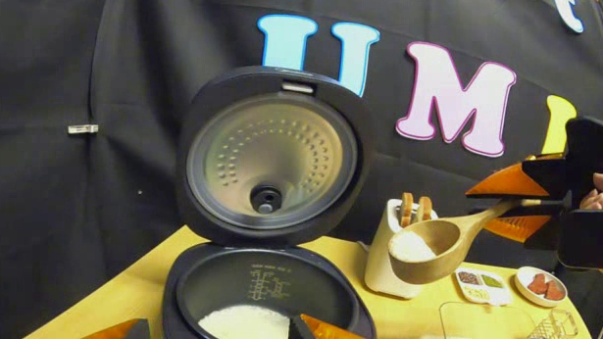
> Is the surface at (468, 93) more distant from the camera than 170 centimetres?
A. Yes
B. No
B
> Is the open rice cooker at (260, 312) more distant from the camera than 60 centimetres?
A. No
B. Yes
A
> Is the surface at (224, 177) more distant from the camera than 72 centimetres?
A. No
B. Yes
A
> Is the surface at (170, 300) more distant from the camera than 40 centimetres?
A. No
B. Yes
A
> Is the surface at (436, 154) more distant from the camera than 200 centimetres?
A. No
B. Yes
A
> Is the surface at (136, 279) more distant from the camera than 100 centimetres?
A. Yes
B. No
B
